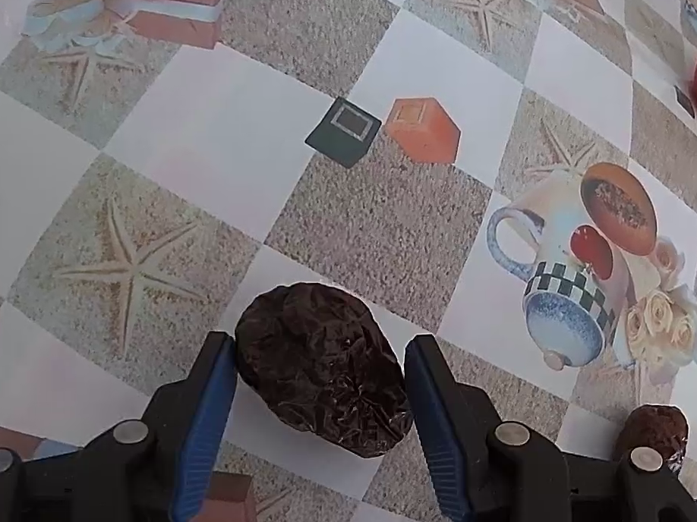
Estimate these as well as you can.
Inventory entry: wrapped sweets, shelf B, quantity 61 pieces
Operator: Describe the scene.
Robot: A two-fingered black gripper is positioned around a dark, wrinkled, shiny object on a patterned surface. The surface has white and sandy checks with pictures of starfish, roses and a blue teapot-like vessel. A second dark wrinkled object is near the lower right edge.
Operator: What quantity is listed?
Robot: 61 pieces
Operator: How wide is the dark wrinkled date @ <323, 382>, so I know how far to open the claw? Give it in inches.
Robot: 1.3
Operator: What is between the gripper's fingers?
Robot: A dark brown, wrinkled, shiny object
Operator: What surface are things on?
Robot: They are on a checked surface, like a tablecloth, printed with starfish and flowers.
